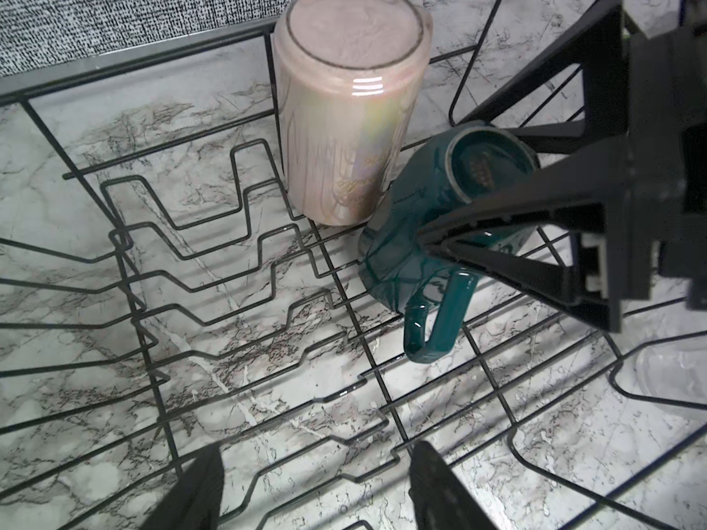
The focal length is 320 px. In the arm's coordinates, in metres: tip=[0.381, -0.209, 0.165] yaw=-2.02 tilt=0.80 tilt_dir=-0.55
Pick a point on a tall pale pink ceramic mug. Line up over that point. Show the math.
Tall pale pink ceramic mug: at (353, 36)
Going straight down, the gripper lands at: (289, 418)
Error right in the image ≈ 0.021 m
Error up in the image ≈ 0.170 m
Image right, in the arm's axes = (cos(yaw), sin(yaw)) = (cos(-2.02), sin(-2.02)) = (-0.434, -0.901)
Image up, in the arm's axes = (-sin(yaw), cos(yaw)) = (0.901, -0.434)
Move = error right · image right + error up · image up = 0.021 · (-0.434, -0.901) + 0.170 · (0.901, -0.434) = (0.144, -0.093) m
Goal = tip + move = (0.381, -0.209) + (0.144, -0.093) = (0.525, -0.302) m
Distance to move = √(0.144² + (-0.093)²) = 0.171 m
Lined up already (within 0.02 m)? 0.171 ≥ 0.02, so no
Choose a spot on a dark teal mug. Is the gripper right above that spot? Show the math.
Dark teal mug: at (471, 160)
Going straight down, the gripper lands at: (289, 418)
Error right in the image ≈ 0.077 m
Error up in the image ≈ 0.112 m
Image right, in the arm's axes = (cos(yaw), sin(yaw)) = (cos(-2.02), sin(-2.02)) = (-0.434, -0.901)
Image up, in the arm's axes = (-sin(yaw), cos(yaw)) = (0.901, -0.434)
Move = error right · image right + error up · image up = 0.077 · (-0.434, -0.901) + 0.112 · (0.901, -0.434) = (0.067, -0.118) m
Goal = tip + move = (0.381, -0.209) + (0.067, -0.118) = (0.448, -0.327) m
Distance to move = √(0.067² + (-0.118)²) = 0.136 m
Lined up (within 0.02 m)? 0.136 ≥ 0.02, so no
